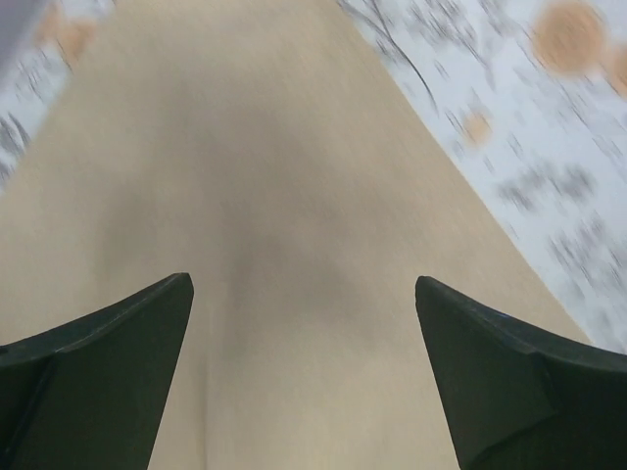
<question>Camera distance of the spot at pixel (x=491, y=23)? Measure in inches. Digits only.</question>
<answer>7.8</answer>
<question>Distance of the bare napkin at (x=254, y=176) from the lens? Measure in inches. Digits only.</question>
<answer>8.2</answer>
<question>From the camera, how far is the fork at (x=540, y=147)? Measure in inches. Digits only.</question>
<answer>Not in the image.</answer>
